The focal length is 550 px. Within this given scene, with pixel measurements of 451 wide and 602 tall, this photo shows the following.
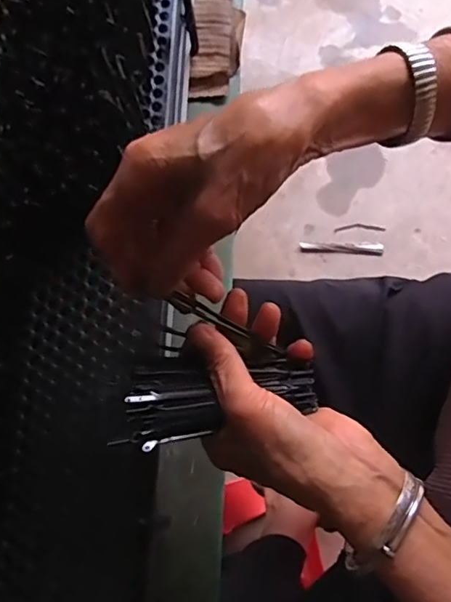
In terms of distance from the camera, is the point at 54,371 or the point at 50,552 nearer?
the point at 50,552

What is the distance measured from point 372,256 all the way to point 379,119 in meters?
0.85

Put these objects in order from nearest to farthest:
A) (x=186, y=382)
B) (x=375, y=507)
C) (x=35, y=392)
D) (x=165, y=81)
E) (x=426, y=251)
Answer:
(x=375, y=507) → (x=186, y=382) → (x=35, y=392) → (x=165, y=81) → (x=426, y=251)

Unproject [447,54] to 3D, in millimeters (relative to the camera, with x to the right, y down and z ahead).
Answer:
(127, -138, 317)

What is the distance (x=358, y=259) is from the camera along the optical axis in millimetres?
1139

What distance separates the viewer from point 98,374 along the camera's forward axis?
384mm

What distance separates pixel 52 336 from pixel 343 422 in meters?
0.21

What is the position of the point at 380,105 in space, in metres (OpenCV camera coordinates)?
(0.086, -0.105, 0.307)

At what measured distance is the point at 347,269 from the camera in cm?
114.6

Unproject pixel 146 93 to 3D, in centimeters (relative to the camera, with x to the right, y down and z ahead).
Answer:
(-6.0, -15.9, 45.1)

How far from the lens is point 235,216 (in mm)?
289

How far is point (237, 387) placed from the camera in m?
0.30

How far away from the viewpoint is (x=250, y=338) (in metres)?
0.35

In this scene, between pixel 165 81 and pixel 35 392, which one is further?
pixel 165 81

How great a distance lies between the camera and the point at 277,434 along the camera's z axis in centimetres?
28.2

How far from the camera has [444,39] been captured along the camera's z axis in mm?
320

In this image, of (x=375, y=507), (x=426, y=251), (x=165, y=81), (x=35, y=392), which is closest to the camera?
(x=375, y=507)

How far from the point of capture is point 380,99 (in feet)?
0.99

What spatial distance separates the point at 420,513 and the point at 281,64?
4.075ft

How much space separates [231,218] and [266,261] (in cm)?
85.5

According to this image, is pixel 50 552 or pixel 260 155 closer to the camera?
pixel 260 155

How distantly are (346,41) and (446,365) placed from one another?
1106 millimetres

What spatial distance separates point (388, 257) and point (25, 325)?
89.8cm
